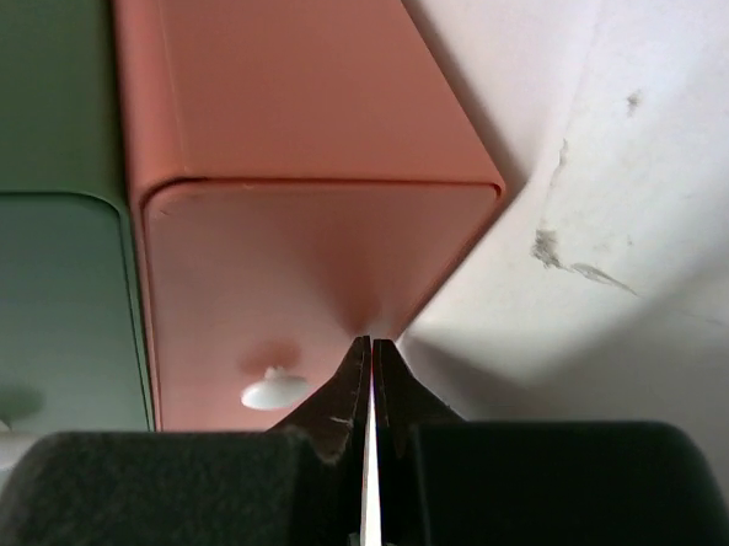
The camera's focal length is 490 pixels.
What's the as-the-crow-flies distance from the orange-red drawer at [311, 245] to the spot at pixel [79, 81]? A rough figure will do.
5 cm
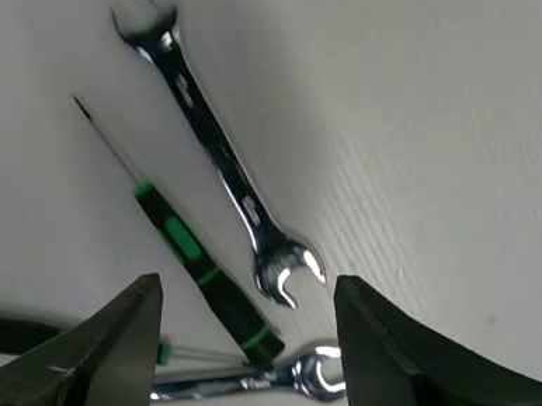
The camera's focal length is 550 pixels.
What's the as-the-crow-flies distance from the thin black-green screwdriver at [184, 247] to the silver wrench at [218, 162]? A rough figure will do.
4 cm
